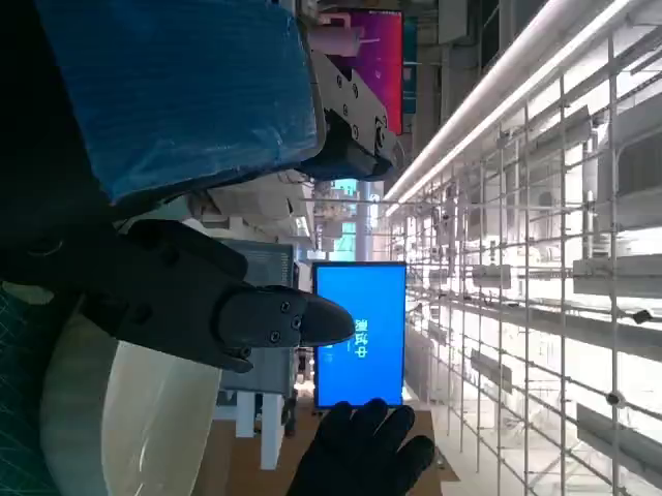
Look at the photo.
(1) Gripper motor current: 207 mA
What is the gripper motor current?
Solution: 207 mA
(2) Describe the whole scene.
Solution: The view is turned on its side, with dark gripper parts and a blue wrapped object on the left and a black hand at the bottom. A blue screen with white characters is near the middle, and a brightly lit wire grid runs along the right. More screens and equipment can be seen in the background.
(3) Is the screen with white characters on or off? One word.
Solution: On
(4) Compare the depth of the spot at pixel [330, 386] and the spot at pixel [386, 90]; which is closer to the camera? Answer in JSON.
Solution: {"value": "spot at pixel [330, 386]"}
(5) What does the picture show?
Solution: A sideways view from a robot's wrist camera shows dark gripper parts, a blue-lit screen and a bright white wire grid.
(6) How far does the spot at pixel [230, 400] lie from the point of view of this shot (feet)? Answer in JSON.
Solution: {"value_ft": 4.8}
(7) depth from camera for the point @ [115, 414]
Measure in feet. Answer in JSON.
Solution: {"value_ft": 1.1}
